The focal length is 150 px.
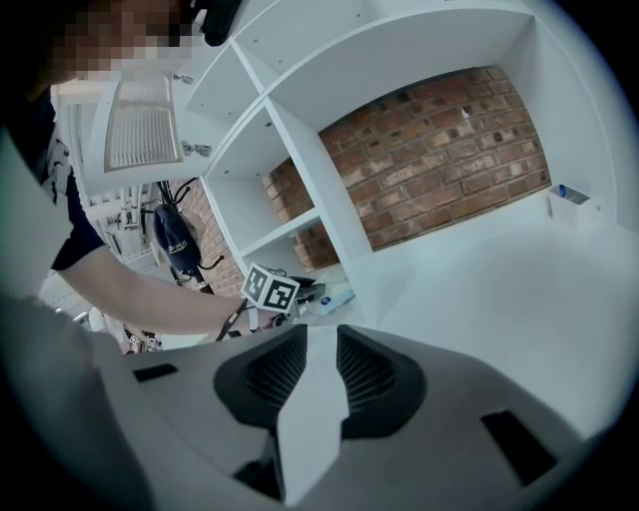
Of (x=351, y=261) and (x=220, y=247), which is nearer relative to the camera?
(x=351, y=261)

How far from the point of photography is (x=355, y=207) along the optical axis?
0.488 m

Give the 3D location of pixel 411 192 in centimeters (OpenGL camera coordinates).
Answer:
(28.6, 19.8, -41.5)

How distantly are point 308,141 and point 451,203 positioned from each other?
46.3 cm

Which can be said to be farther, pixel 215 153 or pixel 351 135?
pixel 351 135

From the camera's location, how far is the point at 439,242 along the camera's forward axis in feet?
1.171

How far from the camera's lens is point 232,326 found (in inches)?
9.83

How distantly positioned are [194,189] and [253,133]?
38.01 inches

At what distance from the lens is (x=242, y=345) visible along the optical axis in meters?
0.070

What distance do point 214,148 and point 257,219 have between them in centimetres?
27.8

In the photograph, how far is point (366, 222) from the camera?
494 mm

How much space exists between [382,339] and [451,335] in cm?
20.3

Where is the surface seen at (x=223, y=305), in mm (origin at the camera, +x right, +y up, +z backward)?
(-192, -100, -258)

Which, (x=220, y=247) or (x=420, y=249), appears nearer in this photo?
(x=420, y=249)

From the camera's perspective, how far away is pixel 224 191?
0.375m

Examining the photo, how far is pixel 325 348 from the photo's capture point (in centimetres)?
28.2

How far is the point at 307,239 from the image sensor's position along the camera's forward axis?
0.626 meters

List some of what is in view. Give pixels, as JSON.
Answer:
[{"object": "pack", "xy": [334, 297]}, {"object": "small white container", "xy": [568, 197]}]
